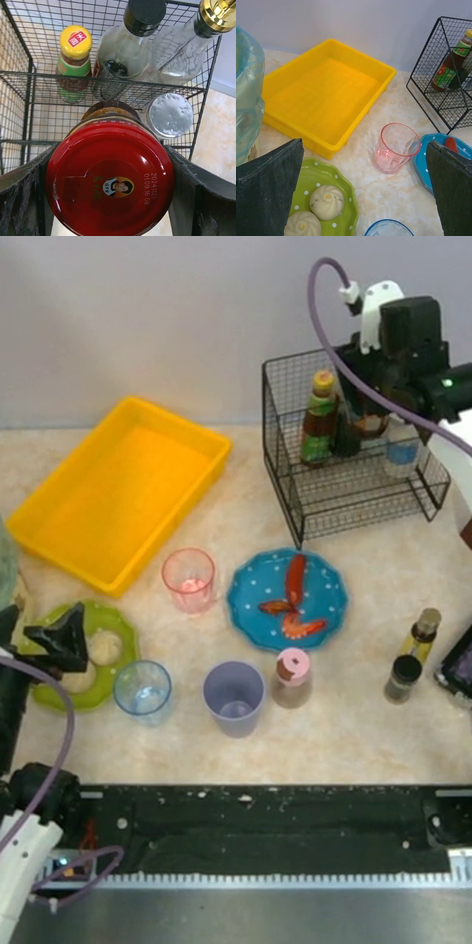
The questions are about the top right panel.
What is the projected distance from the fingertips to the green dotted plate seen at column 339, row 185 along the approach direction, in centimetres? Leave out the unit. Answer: 8.4
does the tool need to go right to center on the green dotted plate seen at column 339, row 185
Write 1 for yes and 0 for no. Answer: 0
